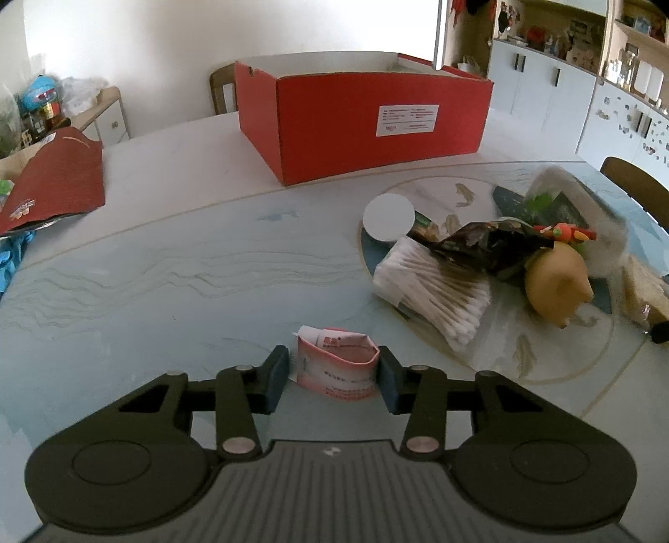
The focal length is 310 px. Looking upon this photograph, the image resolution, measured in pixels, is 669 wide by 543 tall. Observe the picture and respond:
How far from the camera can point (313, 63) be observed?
0.381 m

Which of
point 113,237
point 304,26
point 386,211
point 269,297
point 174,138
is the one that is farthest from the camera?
point 304,26

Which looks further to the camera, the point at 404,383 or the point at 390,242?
the point at 390,242

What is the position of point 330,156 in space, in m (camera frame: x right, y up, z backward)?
(0.001, 0.117, -0.288)

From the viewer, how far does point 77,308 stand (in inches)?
7.37

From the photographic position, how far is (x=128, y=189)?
0.307m

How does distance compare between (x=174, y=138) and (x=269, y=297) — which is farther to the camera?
(x=174, y=138)

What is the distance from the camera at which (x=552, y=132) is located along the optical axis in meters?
1.596

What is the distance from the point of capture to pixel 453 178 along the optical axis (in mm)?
313

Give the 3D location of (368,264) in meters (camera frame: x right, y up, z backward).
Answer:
(0.027, 0.009, -0.219)

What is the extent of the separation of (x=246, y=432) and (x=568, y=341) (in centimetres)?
21.5

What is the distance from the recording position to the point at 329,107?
0.246 metres

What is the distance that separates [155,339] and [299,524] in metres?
0.172

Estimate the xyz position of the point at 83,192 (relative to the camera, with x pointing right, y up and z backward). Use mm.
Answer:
(-300, 104, -283)

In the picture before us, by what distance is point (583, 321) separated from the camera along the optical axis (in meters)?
0.180

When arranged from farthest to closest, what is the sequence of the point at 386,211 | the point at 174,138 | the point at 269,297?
the point at 174,138
the point at 386,211
the point at 269,297

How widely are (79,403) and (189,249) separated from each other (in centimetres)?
14.7

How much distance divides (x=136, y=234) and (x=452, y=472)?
0.960 feet

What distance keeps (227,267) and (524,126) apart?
0.643 m

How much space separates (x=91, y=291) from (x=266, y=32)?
106.9 centimetres

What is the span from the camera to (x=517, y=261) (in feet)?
0.582

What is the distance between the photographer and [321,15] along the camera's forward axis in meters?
0.828
